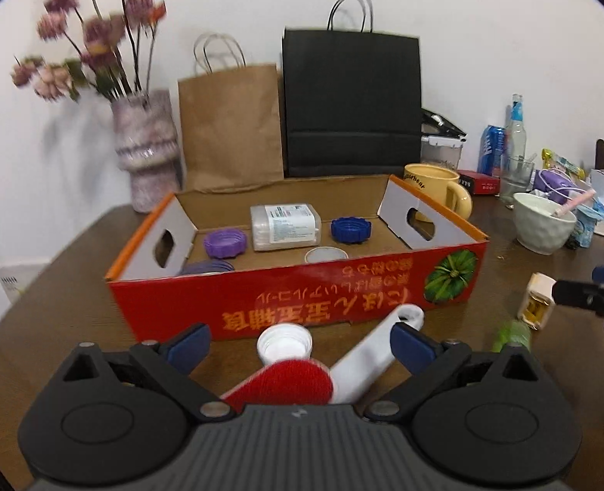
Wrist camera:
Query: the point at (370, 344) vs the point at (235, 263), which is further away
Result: The point at (235, 263), by depth.
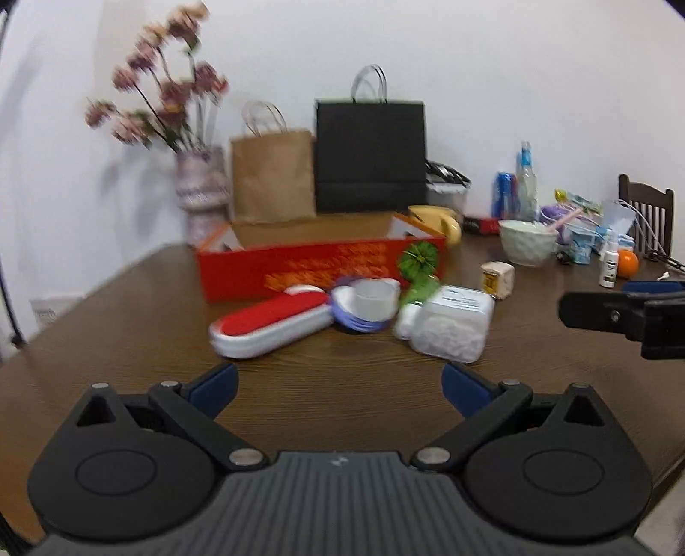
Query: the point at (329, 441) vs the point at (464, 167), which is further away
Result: The point at (464, 167), by depth.
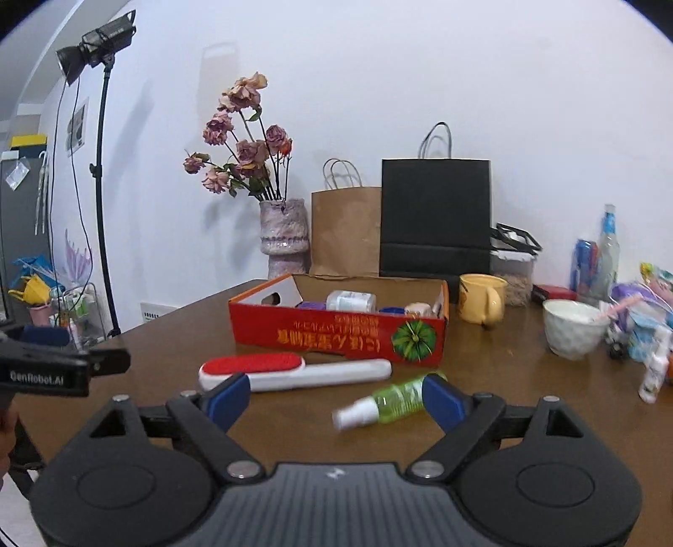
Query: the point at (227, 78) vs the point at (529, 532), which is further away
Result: The point at (227, 78), by depth.
